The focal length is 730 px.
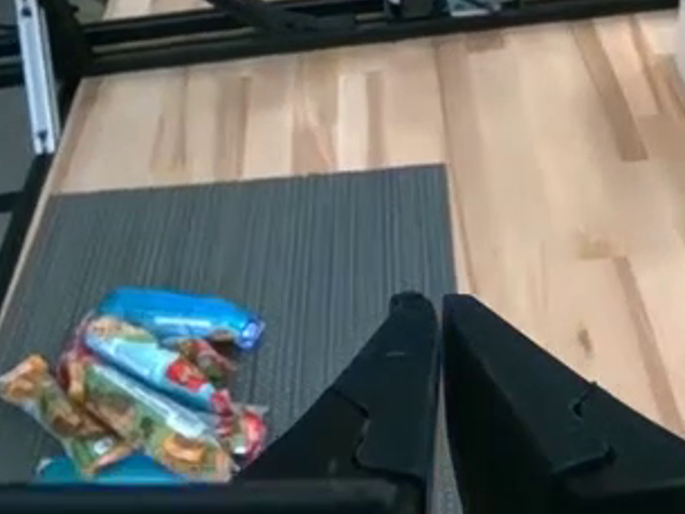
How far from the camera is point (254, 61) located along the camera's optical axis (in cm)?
75.6

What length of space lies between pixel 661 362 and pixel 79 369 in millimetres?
390

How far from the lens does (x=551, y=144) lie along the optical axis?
24.60 inches

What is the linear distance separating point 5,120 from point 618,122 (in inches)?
76.75

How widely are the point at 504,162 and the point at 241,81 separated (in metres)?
0.285

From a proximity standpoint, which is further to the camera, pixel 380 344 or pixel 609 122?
pixel 609 122

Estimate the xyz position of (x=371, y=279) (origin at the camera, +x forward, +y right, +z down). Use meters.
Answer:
(0.566, 0.023, 0.016)

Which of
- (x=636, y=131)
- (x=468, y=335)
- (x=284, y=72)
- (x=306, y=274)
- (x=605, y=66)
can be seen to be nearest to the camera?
(x=468, y=335)

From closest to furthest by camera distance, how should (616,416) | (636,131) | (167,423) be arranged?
(616,416), (167,423), (636,131)

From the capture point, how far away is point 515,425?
71mm

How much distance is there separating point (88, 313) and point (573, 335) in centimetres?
36.2

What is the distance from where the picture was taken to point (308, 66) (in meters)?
0.738

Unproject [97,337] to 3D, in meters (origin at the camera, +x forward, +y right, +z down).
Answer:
(0.520, -0.168, 0.055)

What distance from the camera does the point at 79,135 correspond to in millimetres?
722

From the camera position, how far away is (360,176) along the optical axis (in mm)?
634

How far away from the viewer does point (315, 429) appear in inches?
2.68

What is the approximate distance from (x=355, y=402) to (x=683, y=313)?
50.0cm

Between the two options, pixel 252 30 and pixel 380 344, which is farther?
pixel 252 30

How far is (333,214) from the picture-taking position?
61.1 centimetres

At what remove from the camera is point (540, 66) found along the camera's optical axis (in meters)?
0.689

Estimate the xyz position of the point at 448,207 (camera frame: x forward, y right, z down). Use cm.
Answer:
(59.9, 8.8, -4.1)

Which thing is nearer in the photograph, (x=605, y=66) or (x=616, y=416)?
(x=616, y=416)
